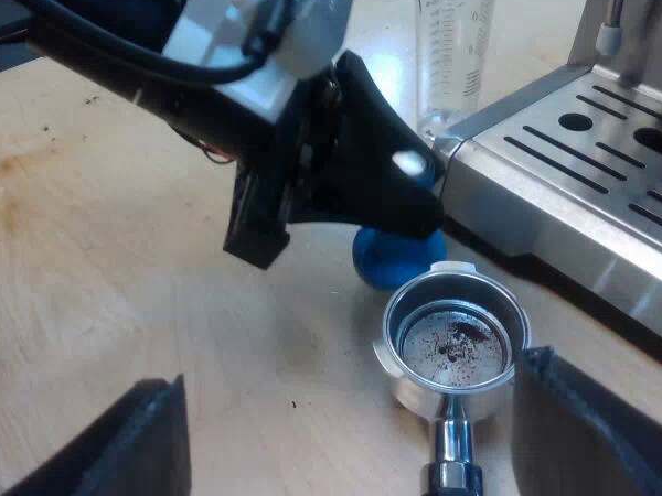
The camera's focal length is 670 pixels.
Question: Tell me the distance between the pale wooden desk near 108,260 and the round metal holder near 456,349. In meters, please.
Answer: That's roughly 0.225 meters.

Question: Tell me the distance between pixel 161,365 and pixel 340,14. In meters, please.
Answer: That's roughly 0.198 meters.

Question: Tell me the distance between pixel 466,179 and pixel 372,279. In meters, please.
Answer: That's roughly 0.079 meters.

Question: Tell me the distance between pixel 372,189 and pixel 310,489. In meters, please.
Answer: That's roughly 0.136 meters.

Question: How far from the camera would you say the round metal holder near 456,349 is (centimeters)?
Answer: Roughly 28.7 centimeters.

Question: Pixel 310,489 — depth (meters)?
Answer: It's about 0.293 meters away.

